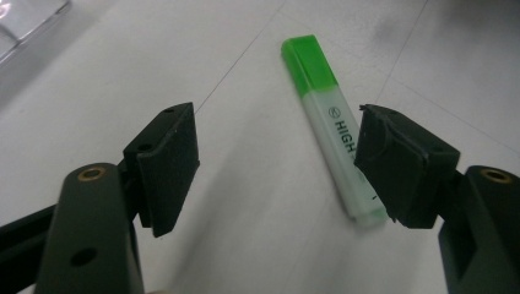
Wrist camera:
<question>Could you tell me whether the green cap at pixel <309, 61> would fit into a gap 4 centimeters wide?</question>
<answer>yes</answer>
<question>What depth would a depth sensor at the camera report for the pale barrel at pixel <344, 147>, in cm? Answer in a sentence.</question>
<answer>I'd say 14.8 centimeters.</answer>
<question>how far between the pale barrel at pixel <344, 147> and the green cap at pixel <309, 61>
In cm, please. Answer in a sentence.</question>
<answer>I get 5.7 centimeters.</answer>
